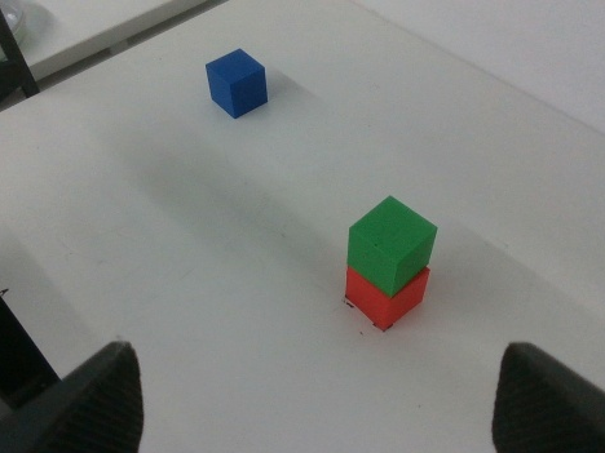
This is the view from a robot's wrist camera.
### Which way should the end effector shift to line up with the small matte green cube at (392, 234), left or right?
I'm going with right.

### Which way should I jog the tool to line it up with the small matte red cube at (383, 309), left or right?
Hmm, right.

### Project the fingertip-to-small matte red cube at (383, 309) vector onto the approach axis: how long is it in cm?
Looks like 33.9 cm.

### Robot self-check: advance 20 cm in gripper direction; still short of the small matte green cube at (392, 234)? (Y/N)
Y

